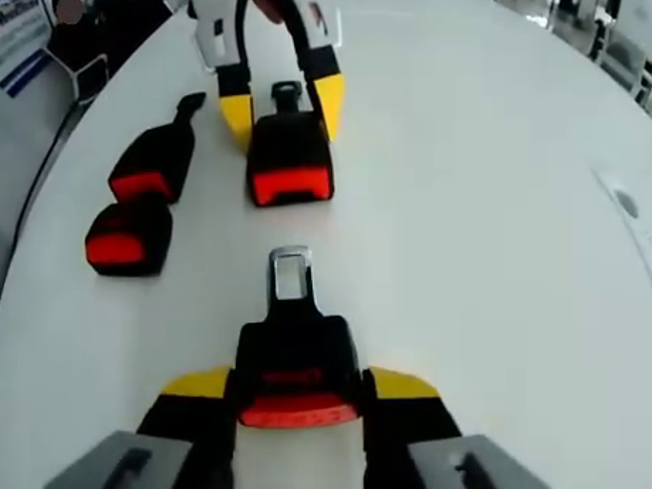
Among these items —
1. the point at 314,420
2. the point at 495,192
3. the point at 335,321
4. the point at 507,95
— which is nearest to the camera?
the point at 314,420

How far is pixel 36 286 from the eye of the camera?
0.488 feet

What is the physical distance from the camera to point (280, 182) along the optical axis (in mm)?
166

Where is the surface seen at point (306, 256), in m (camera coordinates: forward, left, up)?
(0.159, 0.010, -0.006)

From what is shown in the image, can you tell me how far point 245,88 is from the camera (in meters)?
0.172

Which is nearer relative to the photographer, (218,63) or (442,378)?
(442,378)

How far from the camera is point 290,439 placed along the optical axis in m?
0.114

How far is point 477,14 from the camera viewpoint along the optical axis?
0.537 m

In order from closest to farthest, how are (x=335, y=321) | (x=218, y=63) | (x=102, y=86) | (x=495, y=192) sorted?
(x=335, y=321) → (x=218, y=63) → (x=495, y=192) → (x=102, y=86)

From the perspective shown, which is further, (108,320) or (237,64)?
(237,64)

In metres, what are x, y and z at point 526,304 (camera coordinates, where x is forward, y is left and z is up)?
(0.146, -0.119, -0.035)

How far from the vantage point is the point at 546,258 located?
0.162 meters

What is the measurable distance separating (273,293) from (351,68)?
26.7 centimetres

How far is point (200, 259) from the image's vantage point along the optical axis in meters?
0.164

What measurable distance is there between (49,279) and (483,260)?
302 millimetres

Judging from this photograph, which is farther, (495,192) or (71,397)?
(495,192)

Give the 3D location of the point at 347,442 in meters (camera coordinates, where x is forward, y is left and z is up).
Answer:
(0.113, -0.012, -0.088)

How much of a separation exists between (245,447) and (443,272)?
0.136 metres

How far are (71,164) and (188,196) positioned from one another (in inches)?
7.23

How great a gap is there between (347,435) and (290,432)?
0.026 metres

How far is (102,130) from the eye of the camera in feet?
0.831

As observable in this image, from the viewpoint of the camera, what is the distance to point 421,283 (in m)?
0.155

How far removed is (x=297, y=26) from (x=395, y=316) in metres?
0.190
